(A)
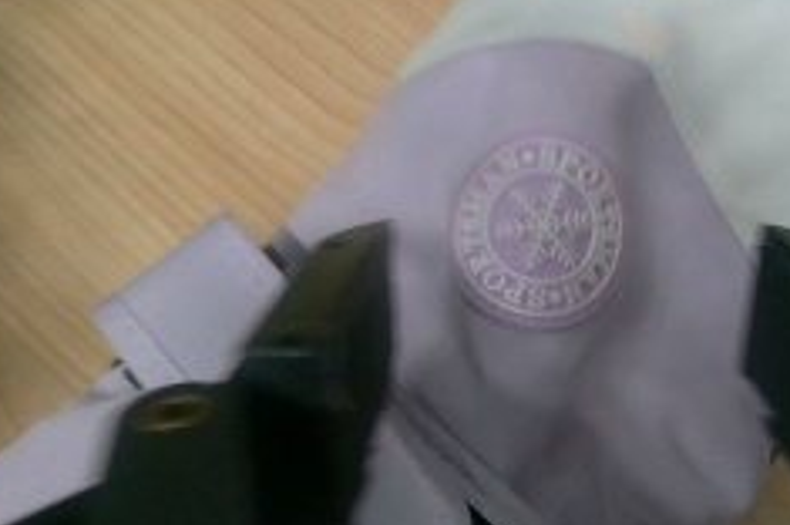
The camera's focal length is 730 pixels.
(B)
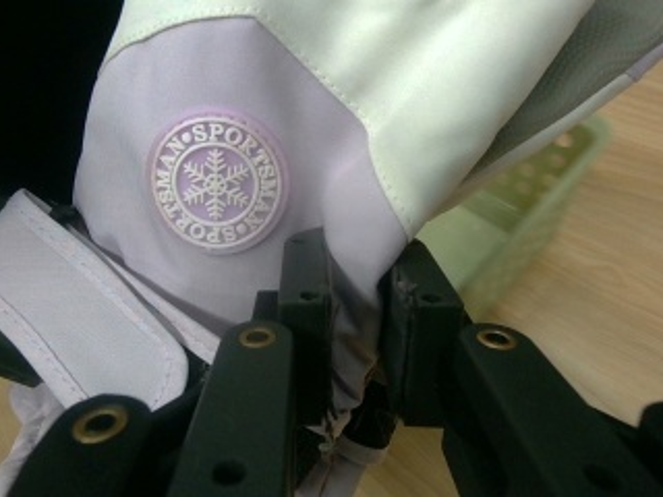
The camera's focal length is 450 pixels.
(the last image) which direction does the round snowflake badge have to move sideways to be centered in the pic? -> right
